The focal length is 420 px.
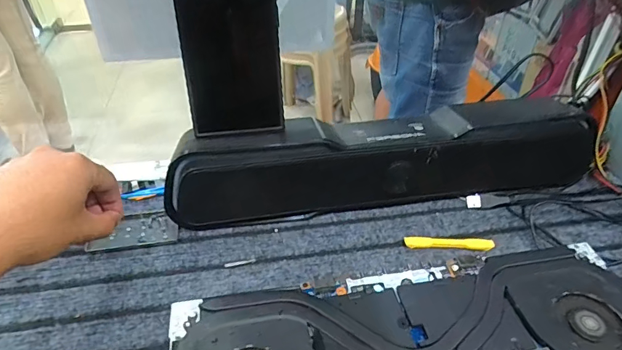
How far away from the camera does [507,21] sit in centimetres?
144.9

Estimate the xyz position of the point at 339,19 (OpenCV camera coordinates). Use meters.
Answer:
(0.110, -0.596, 1.617)

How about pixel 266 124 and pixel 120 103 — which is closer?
pixel 266 124

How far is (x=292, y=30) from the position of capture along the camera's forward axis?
396 millimetres

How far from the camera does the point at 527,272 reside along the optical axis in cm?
34.1

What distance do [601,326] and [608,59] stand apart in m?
0.302

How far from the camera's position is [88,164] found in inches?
12.13

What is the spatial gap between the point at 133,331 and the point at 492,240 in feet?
1.047

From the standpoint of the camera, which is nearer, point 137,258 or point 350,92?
point 137,258

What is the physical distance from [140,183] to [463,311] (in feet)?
1.104

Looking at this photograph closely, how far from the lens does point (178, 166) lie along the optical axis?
1.212 feet

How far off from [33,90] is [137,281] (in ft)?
5.035

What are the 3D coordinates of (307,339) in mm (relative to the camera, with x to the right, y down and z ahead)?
(-2, 116, 297)

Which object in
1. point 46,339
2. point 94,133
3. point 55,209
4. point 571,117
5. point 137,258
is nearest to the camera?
point 55,209

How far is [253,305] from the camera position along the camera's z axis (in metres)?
0.319

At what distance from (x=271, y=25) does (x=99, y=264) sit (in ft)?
0.843

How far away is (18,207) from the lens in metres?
0.258

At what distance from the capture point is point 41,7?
143.9cm

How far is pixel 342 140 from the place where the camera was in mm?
396

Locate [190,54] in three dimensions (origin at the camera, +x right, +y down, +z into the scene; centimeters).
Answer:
(-10.1, -10.1, 35.5)

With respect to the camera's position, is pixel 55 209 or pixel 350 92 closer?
pixel 55 209

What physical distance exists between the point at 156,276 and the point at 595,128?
45.1cm

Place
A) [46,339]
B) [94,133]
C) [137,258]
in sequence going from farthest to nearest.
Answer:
[94,133] > [137,258] > [46,339]
